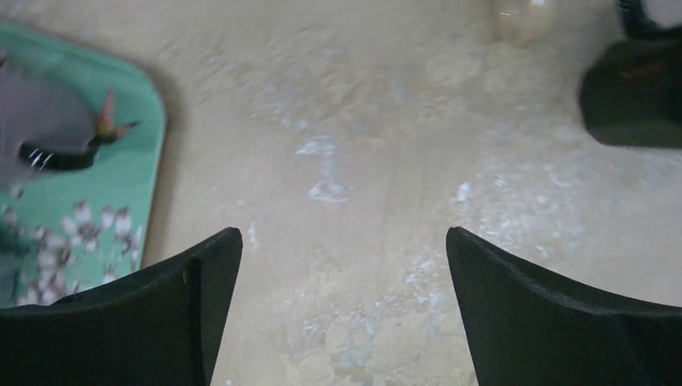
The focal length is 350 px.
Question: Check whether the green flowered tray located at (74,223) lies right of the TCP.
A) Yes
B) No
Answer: B)

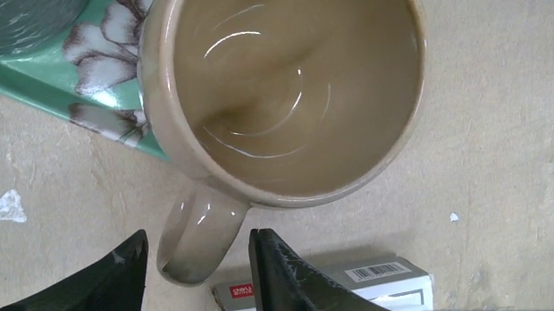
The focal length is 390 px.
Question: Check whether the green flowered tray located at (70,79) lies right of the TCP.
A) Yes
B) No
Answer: B)

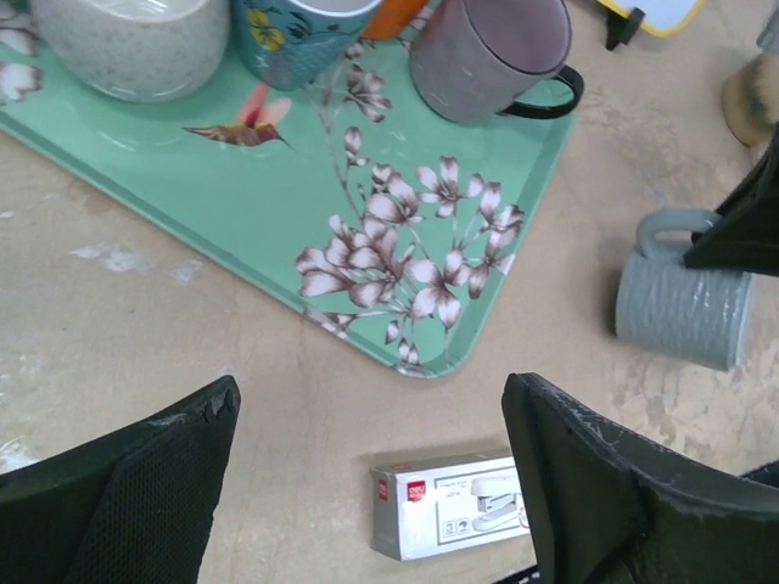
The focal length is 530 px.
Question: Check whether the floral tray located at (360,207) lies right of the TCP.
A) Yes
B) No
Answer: B)

